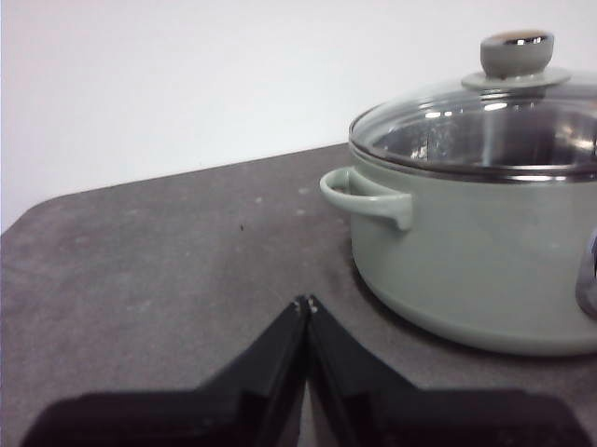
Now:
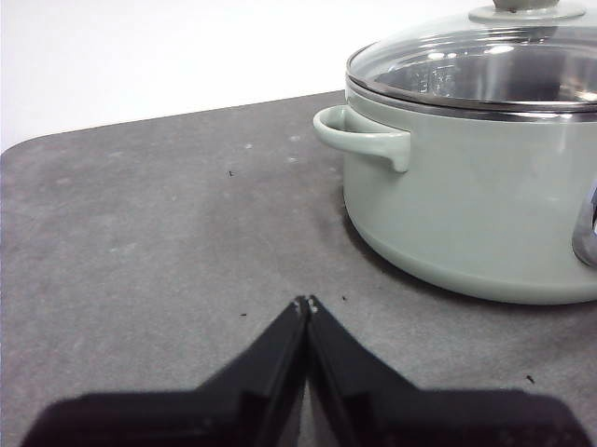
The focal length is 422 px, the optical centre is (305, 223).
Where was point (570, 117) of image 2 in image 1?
[563, 179]
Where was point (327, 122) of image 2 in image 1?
[333, 184]
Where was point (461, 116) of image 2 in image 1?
[458, 179]
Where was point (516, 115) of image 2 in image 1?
[510, 178]
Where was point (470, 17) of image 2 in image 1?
[463, 83]
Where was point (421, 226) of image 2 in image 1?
[427, 281]
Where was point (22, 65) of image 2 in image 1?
[45, 130]
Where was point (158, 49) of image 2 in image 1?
[172, 112]
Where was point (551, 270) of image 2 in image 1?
[558, 323]
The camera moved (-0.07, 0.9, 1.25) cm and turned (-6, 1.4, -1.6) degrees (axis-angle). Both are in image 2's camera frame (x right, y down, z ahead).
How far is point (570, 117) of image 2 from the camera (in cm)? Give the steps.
Match in image 1: (563, 179)
Lens distortion: small
With the camera's turn undone = (563, 179) rotated by (6, -1.4, 1.6) degrees = (555, 142)
Parallax in y = 142 - 117 = 25 px
Pixels from centre = 142 - 223 = -81 px
Depth = (focal length * move down - pixels from centre * move ahead) / parallax = (422 * 0.9 - (-81) * 1.25) / 25 = (379.8 - (-101.25)) / 25 = 481.05 / 25 = 19.2 cm
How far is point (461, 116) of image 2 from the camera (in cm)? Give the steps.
Match in image 1: (458, 179)
Lens distortion: small
With the camera's turn undone = (458, 179) rotated by (6, -1.4, 1.6) degrees = (451, 138)
Parallax in y = 138 - 116 = 22 px
Pixels from centre = 138 - 223 = -85 px
Depth = (focal length * move down - pixels from centre * move ahead) / parallax = (422 * 0.9 - (-85) * 1.25) / 22 = (379.8 - (-106.25)) / 22 = 486.05 / 22 = 22.1 cm
